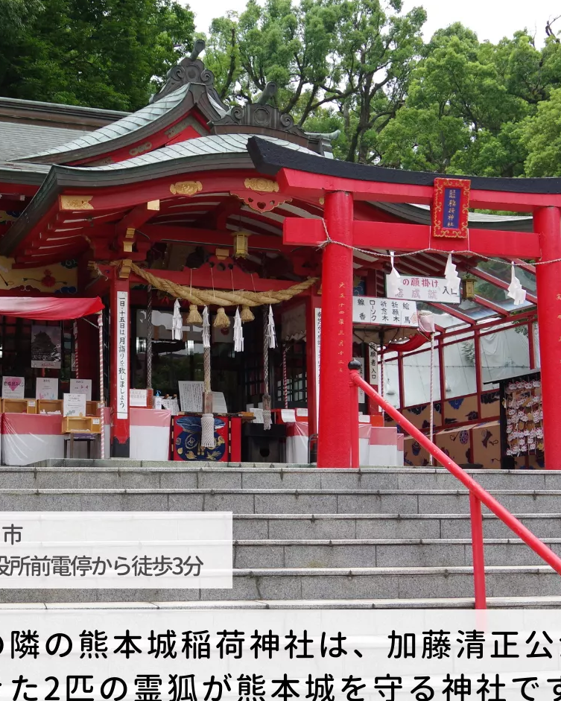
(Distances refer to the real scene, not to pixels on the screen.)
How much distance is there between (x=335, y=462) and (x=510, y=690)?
400cm

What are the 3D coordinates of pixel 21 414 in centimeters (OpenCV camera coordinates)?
(-340, 84, 1269)

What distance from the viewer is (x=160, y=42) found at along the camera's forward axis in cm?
2822

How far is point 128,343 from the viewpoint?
12568 mm

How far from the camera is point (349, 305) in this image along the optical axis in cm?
923

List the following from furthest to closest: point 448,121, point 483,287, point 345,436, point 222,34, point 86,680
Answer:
point 222,34 → point 448,121 → point 483,287 → point 345,436 → point 86,680

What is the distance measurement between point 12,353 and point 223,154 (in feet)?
14.6

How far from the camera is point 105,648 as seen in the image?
187 inches

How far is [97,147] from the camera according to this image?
13669 millimetres

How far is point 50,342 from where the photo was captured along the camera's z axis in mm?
13864

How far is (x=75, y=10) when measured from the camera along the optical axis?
2661cm

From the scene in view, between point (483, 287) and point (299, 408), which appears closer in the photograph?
point (299, 408)

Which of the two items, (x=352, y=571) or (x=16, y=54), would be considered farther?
(x=16, y=54)

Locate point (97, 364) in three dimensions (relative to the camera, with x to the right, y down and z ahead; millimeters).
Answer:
(-2607, 203, 13861)

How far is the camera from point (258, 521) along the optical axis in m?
6.55

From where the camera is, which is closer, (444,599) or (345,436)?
(444,599)

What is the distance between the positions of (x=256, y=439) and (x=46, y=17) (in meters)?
16.3

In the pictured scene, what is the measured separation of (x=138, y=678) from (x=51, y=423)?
27.9 feet

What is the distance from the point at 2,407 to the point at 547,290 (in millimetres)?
7046

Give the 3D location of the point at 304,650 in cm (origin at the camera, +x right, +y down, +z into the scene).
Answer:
(12, 151, 496)

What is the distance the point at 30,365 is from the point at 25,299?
1.82 m

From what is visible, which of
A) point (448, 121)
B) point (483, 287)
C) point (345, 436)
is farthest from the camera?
point (448, 121)

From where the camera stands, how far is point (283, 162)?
30.1 ft
